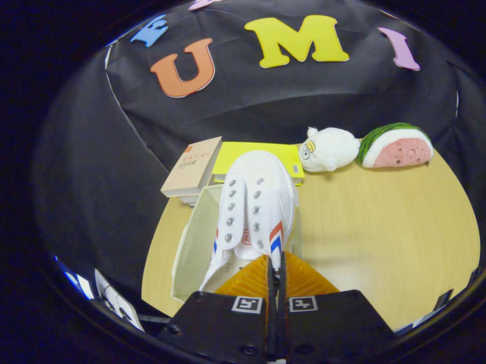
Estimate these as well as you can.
Question: Which one is closer to the lens, the wooden table at 383,237 or the watermelon-slice plush at 397,146, in this image?
Answer: The wooden table sits closer.

Question: How far is the surface at 395,167 from me, looking through this camera?
Answer: 35.8cm or so.

Question: How far from the camera would you say the white plush toy at 328,149 is?
Answer: I'd estimate 39.8cm.

Question: checking depth order, the open white storage box at 192,243 or the white canvas shoe at 255,207 nearer the camera?
Answer: The white canvas shoe is in front.

